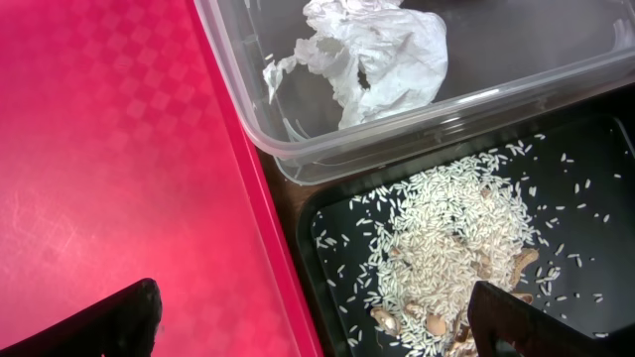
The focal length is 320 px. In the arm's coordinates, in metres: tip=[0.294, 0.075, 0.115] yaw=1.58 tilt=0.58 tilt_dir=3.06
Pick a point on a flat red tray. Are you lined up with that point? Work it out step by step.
Flat red tray: pixel (118, 149)
Going straight down, the gripper lands at: (304, 257)
Offset right in the image: about -0.130 m
Offset up in the image: about 0.071 m
Image right, in the arm's axes = (cos(yaw), sin(yaw)) = (cos(1.58), sin(1.58)) = (-0.009, 1.000)
Image up, in the arm's axes = (-sin(yaw), cos(yaw)) = (-1.000, -0.009)
Move = offset right * image right + offset up * image up = -0.130 * (-0.009, 1.000) + 0.071 * (-1.000, -0.009) = (-0.070, -0.131) m
Goal = tip + move = (0.294, 0.075) + (-0.070, -0.131) = (0.224, -0.056) m
Distance to move = sqrt((-0.070)^2 + (-0.131)^2) = 0.149 m
Lined up (within 0.02 m)? 0.149 >= 0.02, so no
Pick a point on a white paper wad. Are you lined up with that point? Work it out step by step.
White paper wad: pixel (367, 55)
Going straight down, the gripper lands at: (304, 257)
Offset right in the image: about 0.033 m
Offset up in the image: about 0.115 m
Image right, in the arm's axes = (cos(yaw), sin(yaw)) = (cos(1.58), sin(1.58)) = (-0.009, 1.000)
Image up, in the arm's axes = (-sin(yaw), cos(yaw)) = (-1.000, -0.009)
Move = offset right * image right + offset up * image up = 0.033 * (-0.009, 1.000) + 0.115 * (-1.000, -0.009) = (-0.115, 0.032) m
Goal = tip + move = (0.294, 0.075) + (-0.115, 0.032) = (0.179, 0.107) m
Distance to move = sqrt((-0.115)^2 + 0.032^2) = 0.119 m
Lined up (within 0.02 m)? 0.119 >= 0.02, so no
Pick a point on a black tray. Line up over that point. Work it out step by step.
Black tray: pixel (595, 170)
Going straight down, the gripper lands at: (304, 257)
Offset right in the image: about 0.213 m
Offset up in the image: about 0.061 m
Image right, in the arm's axes = (cos(yaw), sin(yaw)) = (cos(1.58), sin(1.58)) = (-0.009, 1.000)
Image up, in the arm's axes = (-sin(yaw), cos(yaw)) = (-1.000, -0.009)
Move = offset right * image right + offset up * image up = 0.213 * (-0.009, 1.000) + 0.061 * (-1.000, -0.009) = (-0.063, 0.212) m
Goal = tip + move = (0.294, 0.075) + (-0.063, 0.212) = (0.231, 0.287) m
Distance to move = sqrt((-0.063)^2 + 0.212^2) = 0.221 m
Already lined up (within 0.02 m)? 0.221 >= 0.02, so no
